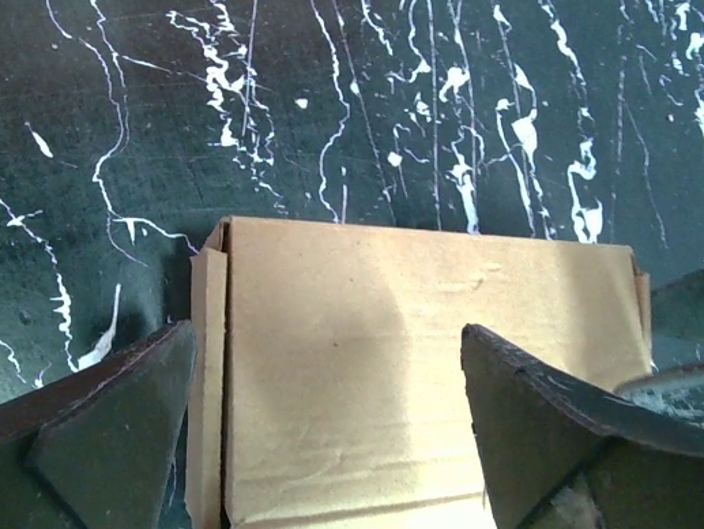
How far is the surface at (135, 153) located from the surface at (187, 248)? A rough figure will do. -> They're about 4 cm apart.
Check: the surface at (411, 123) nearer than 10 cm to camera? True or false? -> False.
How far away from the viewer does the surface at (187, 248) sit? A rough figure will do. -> Close to 20 cm.
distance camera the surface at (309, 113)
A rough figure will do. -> Looks like 23 cm.
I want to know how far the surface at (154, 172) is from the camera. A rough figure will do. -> Around 20 cm.
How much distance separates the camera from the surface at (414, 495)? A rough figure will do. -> 16 cm from the camera.
